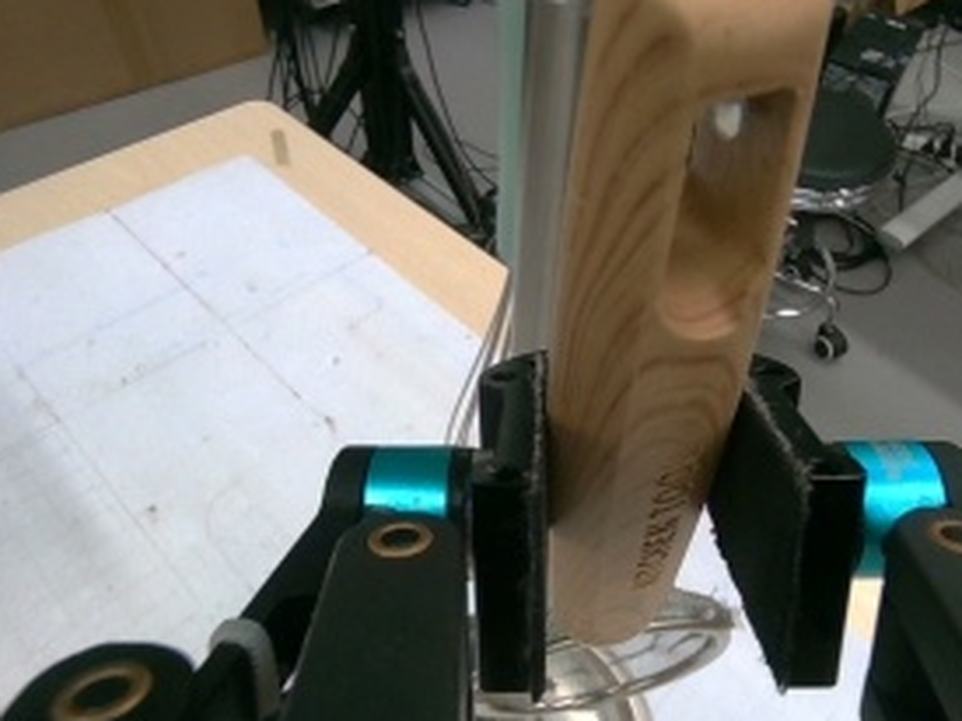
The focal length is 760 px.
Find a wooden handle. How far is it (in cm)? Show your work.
Location: (641, 435)
Edges: (562, 277), (762, 315)
Apparent size = √((762 − 562)² + (315 − 277)²) = 204 px
Real size ≈ 2.2 cm
Distance from the camera = focal length × real size ÷ apparent size = 760 × 2.2 ÷ 204 = 8.2 cm
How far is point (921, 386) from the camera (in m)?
1.461
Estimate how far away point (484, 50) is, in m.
2.237
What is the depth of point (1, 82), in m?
1.726
